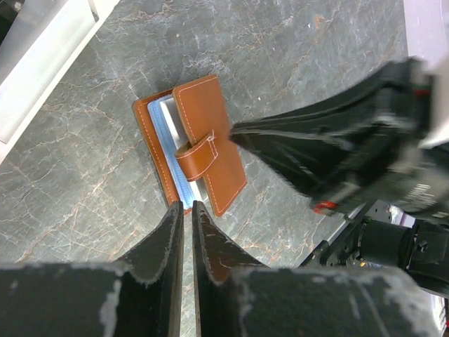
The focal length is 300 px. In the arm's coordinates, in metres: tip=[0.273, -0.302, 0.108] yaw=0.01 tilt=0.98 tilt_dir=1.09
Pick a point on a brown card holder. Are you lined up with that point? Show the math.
Brown card holder: at (208, 159)
Going straight down, the gripper lands at: (114, 188)
Error right in the picture ≈ 0.057 m
Error up in the picture ≈ 0.021 m
Picture right, in the arm's axes = (cos(yaw), sin(yaw)) = (cos(0.01), sin(0.01)) = (1.000, 0.010)
Picture up, in the arm's axes = (-sin(yaw), cos(yaw)) = (-0.010, 1.000)
Move = error right × picture right + error up × picture up = 0.057 × (1.000, 0.010) + 0.021 × (-0.010, 1.000) = (0.057, 0.022) m
Goal = tip + move = (0.273, -0.302) + (0.057, 0.022) = (0.330, -0.280) m
Distance to move = √(0.057² + 0.022²) = 0.061 m
Lined up (within 0.02 m)? 0.061 ≥ 0.02, so no
